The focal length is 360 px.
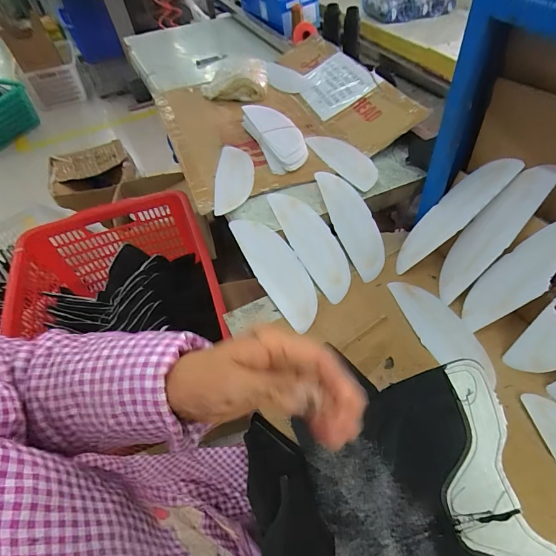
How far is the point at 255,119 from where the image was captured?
0.823 m

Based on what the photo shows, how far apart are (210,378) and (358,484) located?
0.212 m

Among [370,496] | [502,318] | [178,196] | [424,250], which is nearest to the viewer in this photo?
[370,496]

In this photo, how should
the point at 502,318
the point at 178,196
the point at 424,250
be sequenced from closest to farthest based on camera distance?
the point at 502,318, the point at 424,250, the point at 178,196

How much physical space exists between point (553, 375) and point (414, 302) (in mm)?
200

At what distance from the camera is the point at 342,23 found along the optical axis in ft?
3.301

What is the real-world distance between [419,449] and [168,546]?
0.231 m

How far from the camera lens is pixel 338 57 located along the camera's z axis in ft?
2.947

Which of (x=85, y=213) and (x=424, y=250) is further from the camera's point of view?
(x=85, y=213)

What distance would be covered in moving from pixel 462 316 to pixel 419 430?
0.785 feet

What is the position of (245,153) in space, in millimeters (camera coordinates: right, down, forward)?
(-64, -253, 772)

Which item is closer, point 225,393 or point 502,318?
point 225,393

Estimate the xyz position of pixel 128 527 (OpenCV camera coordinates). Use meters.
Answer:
(-0.106, 0.179, 0.251)

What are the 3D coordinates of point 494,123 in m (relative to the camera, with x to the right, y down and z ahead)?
(0.305, -0.215, 0.501)

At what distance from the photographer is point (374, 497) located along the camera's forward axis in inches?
12.73

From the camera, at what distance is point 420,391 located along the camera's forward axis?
34.0 centimetres

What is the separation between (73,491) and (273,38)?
4.414 feet

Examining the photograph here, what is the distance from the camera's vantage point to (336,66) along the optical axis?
0.882 m

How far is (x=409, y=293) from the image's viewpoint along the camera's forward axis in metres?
0.551

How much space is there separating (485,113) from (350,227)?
0.258 m

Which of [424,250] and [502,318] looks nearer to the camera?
[502,318]

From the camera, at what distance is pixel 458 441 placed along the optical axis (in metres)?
0.310

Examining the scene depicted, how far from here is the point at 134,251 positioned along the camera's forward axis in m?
0.852
